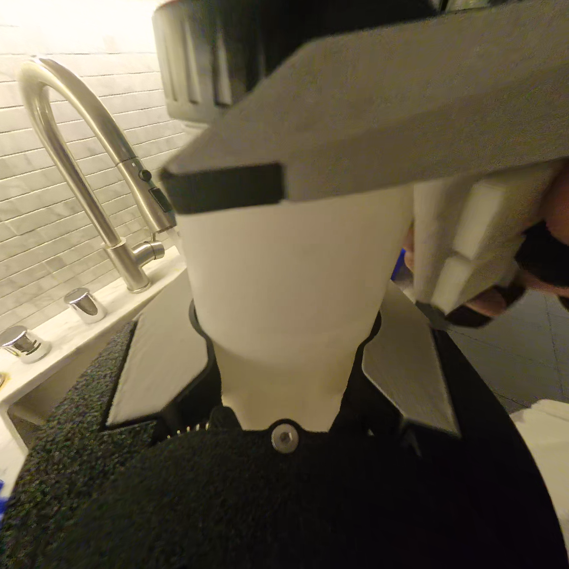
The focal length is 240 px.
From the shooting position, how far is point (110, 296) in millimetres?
536

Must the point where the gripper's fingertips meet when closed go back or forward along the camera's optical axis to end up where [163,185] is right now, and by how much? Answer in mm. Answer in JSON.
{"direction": "back", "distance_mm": 111}

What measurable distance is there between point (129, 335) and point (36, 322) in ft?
1.95

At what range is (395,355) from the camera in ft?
0.25

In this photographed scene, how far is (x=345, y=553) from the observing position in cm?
3.8

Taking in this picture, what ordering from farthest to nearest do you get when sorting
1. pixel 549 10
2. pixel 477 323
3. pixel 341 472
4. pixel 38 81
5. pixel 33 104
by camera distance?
pixel 33 104 > pixel 38 81 > pixel 477 323 > pixel 341 472 > pixel 549 10

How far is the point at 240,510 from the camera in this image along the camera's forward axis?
4.2 cm

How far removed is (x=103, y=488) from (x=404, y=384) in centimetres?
7.3

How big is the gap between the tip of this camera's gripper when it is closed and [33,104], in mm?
419

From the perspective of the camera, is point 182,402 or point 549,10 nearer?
point 549,10

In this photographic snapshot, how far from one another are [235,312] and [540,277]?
0.247ft

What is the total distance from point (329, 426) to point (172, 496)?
0.08m

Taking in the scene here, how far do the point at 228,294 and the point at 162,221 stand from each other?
28.8 centimetres

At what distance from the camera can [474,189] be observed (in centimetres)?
4.1

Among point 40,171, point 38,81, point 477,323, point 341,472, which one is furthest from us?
point 40,171

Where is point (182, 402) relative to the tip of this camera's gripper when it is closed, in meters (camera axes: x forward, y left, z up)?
(-0.090, 0.027, -0.045)

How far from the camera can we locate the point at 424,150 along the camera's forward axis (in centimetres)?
3.0

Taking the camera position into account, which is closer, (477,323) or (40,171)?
(477,323)

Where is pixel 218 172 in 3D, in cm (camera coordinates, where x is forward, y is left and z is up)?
(3.1, 0.9, 1.5)

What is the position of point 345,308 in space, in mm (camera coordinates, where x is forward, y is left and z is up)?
(64, -16, -7)

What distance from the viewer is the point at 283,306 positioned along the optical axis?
5.9 cm

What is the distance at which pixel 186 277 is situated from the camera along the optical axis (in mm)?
112

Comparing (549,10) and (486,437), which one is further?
(486,437)

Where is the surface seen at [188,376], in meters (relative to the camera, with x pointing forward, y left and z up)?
(0.069, 0.028, -0.026)

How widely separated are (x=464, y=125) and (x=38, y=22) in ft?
2.04

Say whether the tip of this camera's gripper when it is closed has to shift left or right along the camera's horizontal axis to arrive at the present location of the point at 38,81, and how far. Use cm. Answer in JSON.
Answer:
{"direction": "left", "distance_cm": 27.9}

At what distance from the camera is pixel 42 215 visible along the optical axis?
428mm
